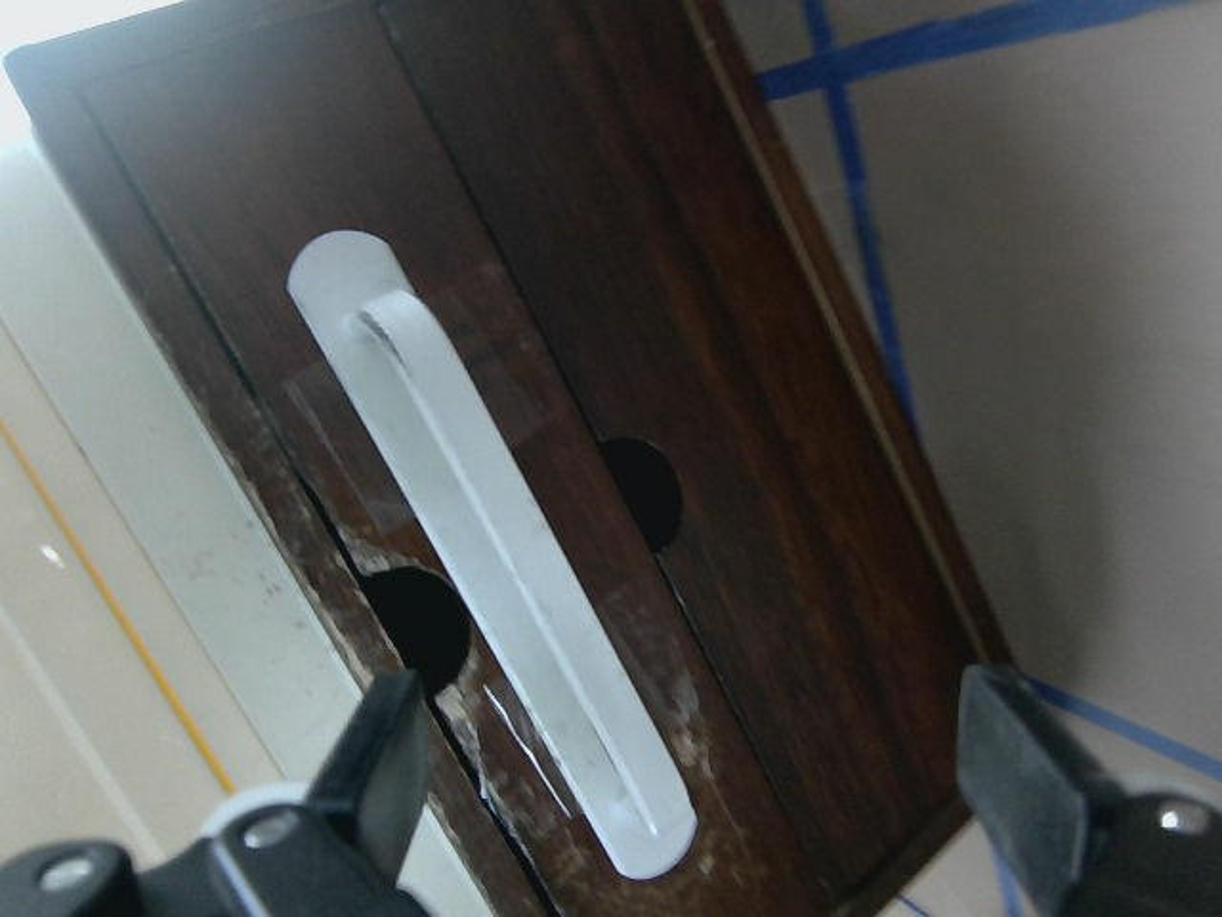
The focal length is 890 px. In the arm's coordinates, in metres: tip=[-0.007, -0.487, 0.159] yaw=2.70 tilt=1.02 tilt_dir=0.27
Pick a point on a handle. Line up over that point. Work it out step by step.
Handle: pixel (396, 363)
Spot straight below the gripper: (1178, 306)
Error right in the image ~ -0.106 m
Error up in the image ~ 0.005 m (as if seen from straight overhead; perspective puts the point's pixel below the landing spot)
Image right, in the arm's axes = (cos(yaw), sin(yaw)) = (cos(2.70), sin(2.70)) = (-0.904, 0.427)
Image up, in the arm's axes = (-sin(yaw), cos(yaw)) = (-0.427, -0.904)
Move = error right * image right + error up * image up = -0.106 * (-0.904, 0.427) + 0.005 * (-0.427, -0.904) = (0.094, -0.050) m
Goal = tip + move = (-0.007, -0.487) + (0.094, -0.050) = (0.087, -0.537) m
Distance to move = sqrt(0.094**2 + (-0.050)**2) = 0.106 m
Lined up before the move (within 0.02 m)? 0.106 >= 0.02, so no
